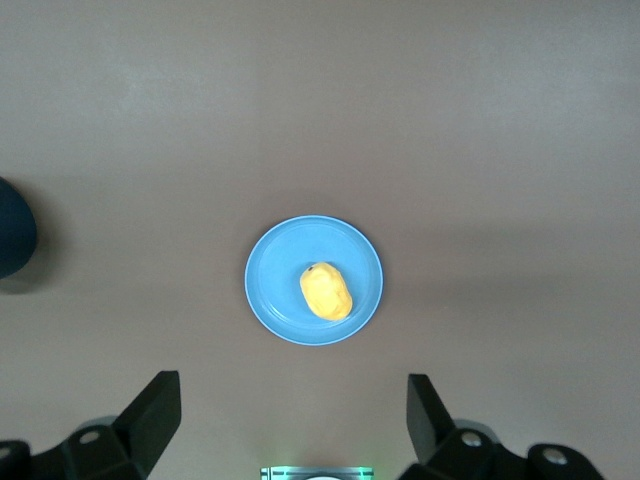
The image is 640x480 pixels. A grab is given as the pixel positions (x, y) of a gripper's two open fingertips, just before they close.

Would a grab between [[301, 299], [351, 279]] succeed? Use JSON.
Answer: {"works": true}

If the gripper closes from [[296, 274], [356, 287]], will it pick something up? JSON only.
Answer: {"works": true}

